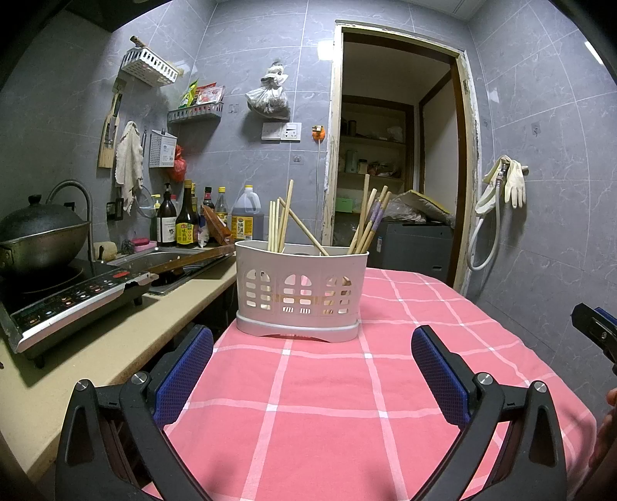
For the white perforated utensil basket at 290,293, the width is one hundred seventy-four millimetres.
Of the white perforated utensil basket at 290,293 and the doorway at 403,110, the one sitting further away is the doorway.
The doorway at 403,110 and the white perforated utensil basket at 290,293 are two thousand four hundred eleven millimetres apart.
